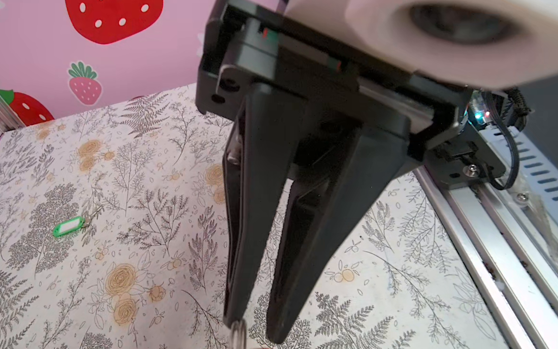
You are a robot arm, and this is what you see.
* **more distant: the surface at (395, 255) or the surface at (457, 346):** surface at (395, 255)
* **camera range to the surface at (430, 136) (inches):** 5.4
* **lens-to-surface at (117, 252) distance (inches):** 15.2
* **Distance (the surface at (321, 333), the surface at (430, 136)) (inches):** 8.9
